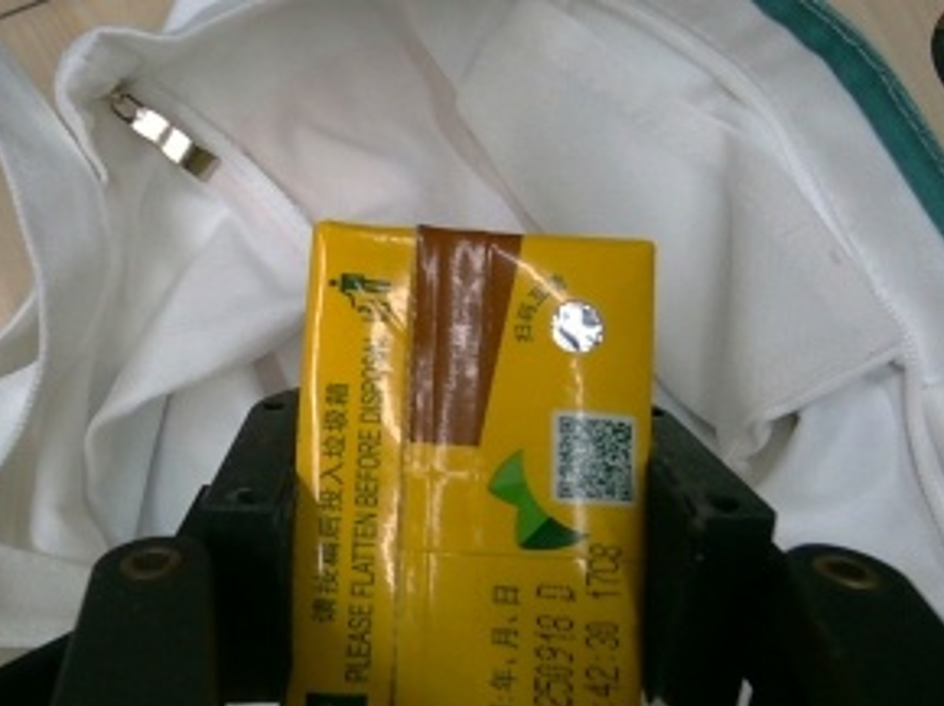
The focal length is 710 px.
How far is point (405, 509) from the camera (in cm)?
7.1
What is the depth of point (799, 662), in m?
0.06
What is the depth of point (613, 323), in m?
0.07
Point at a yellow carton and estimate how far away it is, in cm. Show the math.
Position in the image: (476, 411)
Endpoints: (302, 502), (644, 512)
Size in pixels = sqrt((644 - 302)**2 + (512 - 502)**2) = 342 px
Real size ~ 3.5 cm
Depth = focal length * real size / size in pixels = 710 * 3.5 / 342 = 7.3 cm
